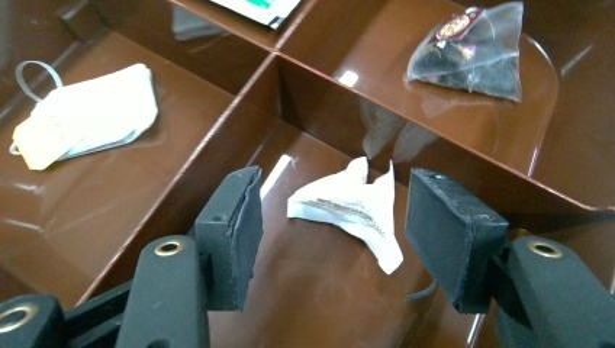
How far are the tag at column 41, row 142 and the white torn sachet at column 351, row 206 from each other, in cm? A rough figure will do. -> It's about 15 cm.
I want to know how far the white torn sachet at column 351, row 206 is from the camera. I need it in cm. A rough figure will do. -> It's about 12 cm away.
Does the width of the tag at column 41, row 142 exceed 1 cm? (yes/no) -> Yes.
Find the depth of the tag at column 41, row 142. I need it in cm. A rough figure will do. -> I'd say 15 cm.
